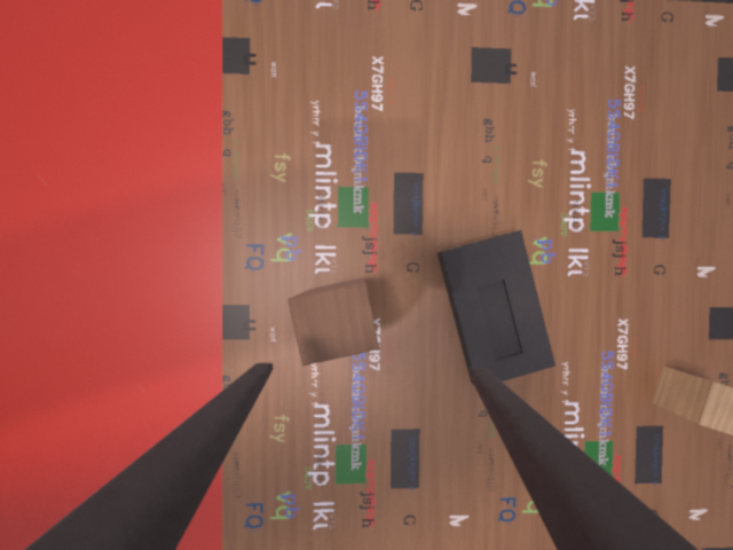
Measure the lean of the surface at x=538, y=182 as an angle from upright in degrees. 90
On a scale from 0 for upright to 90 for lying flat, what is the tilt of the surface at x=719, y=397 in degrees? 90
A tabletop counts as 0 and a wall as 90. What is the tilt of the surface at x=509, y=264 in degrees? 0
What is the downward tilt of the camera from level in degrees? 87
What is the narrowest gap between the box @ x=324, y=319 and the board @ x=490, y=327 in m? 0.062
